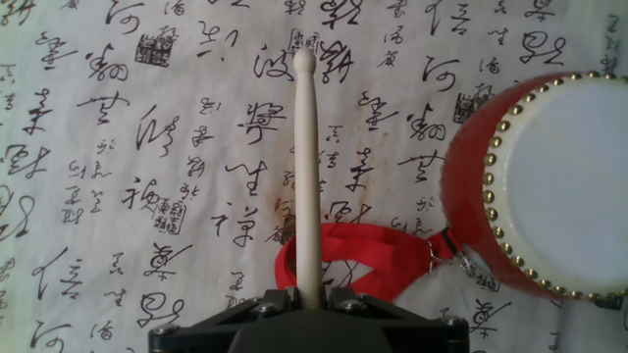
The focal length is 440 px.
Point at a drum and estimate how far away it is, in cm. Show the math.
Location: (535, 179)
Opposite edges: (534, 78), (534, 294)
Size in pixels = 294 - 78 = 216 px
Actual size ≈ 16.3 cm
Depth = focal length * actual size / size in pixels = 440 * 16.3 / 216 = 33.2 cm
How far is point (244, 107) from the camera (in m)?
0.42
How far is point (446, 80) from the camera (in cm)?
42.7
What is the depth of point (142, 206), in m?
0.41
